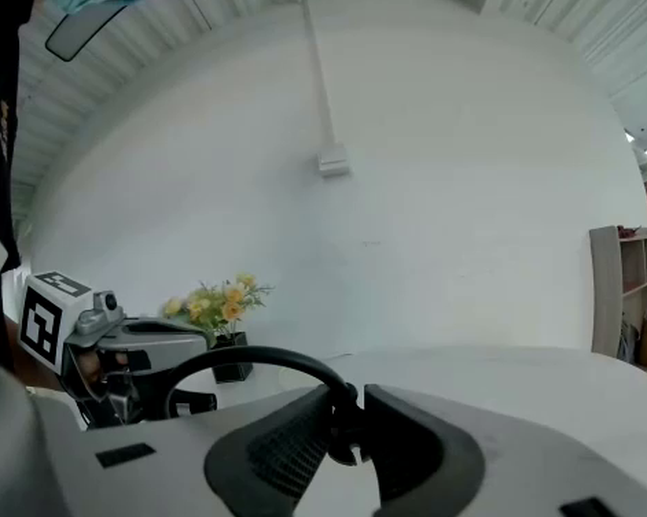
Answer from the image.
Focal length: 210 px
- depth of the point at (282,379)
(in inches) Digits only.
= 19
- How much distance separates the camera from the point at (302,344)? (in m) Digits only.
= 0.60
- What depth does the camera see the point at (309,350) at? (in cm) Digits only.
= 60
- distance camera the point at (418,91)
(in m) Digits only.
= 0.62
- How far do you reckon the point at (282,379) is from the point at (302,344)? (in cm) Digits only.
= 13
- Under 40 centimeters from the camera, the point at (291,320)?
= no
